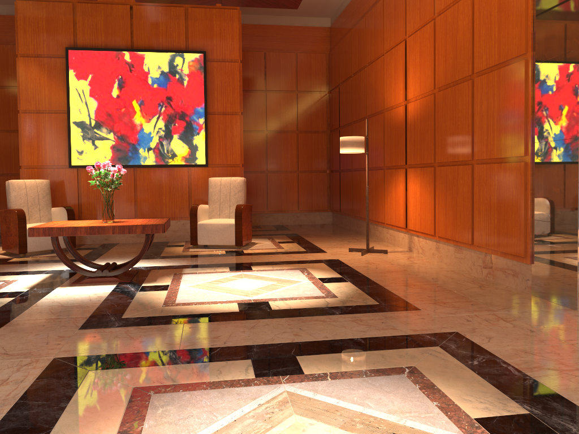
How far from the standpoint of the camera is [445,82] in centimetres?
521

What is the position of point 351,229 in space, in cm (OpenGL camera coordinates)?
(111, -58, -890)

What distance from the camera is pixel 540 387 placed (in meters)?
2.22

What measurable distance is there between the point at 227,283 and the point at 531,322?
2.46 meters

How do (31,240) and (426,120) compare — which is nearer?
(426,120)

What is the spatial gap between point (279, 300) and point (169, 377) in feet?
5.13

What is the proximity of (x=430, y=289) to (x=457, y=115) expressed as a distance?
184cm

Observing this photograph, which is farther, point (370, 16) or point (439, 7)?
point (370, 16)

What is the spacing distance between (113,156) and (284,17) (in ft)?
15.4

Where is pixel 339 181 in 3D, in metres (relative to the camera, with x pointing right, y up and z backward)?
(0.95, 0.30, -9.48)

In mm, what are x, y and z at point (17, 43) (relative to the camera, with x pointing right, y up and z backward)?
(-3895, 2197, -7183)

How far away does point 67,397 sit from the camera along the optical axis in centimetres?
217

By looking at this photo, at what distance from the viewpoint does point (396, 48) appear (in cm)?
652

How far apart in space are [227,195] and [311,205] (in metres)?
3.31

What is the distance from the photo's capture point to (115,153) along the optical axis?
7.37m

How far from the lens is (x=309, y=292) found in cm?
412

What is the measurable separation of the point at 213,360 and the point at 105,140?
5.54 m

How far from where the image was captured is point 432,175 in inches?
219

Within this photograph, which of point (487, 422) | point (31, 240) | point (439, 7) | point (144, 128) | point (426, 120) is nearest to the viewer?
point (487, 422)

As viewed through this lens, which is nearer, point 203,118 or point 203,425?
point 203,425

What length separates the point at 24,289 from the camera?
4359 millimetres

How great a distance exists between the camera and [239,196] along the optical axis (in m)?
7.13

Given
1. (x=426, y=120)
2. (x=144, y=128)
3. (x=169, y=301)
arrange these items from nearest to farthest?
(x=169, y=301), (x=426, y=120), (x=144, y=128)
